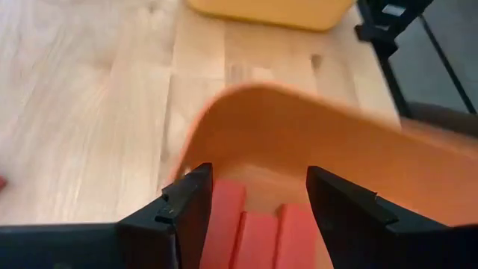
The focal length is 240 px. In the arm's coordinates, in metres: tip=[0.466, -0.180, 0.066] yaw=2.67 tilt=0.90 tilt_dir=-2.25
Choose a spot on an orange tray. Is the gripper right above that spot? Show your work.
Orange tray: at (267, 131)
Where the gripper would land: (236, 207)
Offset right in the picture ≈ 0.014 m
Offset up in the picture ≈ 0.044 m
Picture right, in the arm's axes = (cos(yaw), sin(yaw)) = (cos(2.67), sin(2.67)) = (-0.891, 0.454)
Picture up, in the arm's axes = (-sin(yaw), cos(yaw)) = (-0.454, -0.891)
Move = offset right × picture right + offset up × picture up = 0.014 × (-0.891, 0.454) + 0.044 × (-0.454, -0.891) = (-0.032, -0.033) m
Target = tip + move = (0.466, -0.180) + (-0.032, -0.033) = (0.434, -0.213) m
Length of the move = √((-0.032)² + (-0.033)²) = 0.046 m
Lined up (within 0.02 m)? 0.046 ≥ 0.02, so no
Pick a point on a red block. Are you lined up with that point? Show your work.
Red block: at (255, 253)
Where the gripper would land: (236, 207)
Offset right in the picture ≈ 0.012 m
Offset up in the picture ≈ -0.026 m
Picture right, in the arm's axes = (cos(yaw), sin(yaw)) = (cos(2.67), sin(2.67)) = (-0.891, 0.454)
Picture up, in the arm's axes = (-sin(yaw), cos(yaw)) = (-0.454, -0.891)
Move = offset right × picture right + offset up × picture up = 0.012 × (-0.891, 0.454) + (-0.026) × (-0.454, -0.891) = (0.001, 0.029) m
Target = tip + move = (0.466, -0.180) + (0.001, 0.029) = (0.467, -0.151) m
Length of the move = √(0.001² + 0.029²) = 0.029 m
Lined up (within 0.02 m)? 0.029 ≥ 0.02, so no
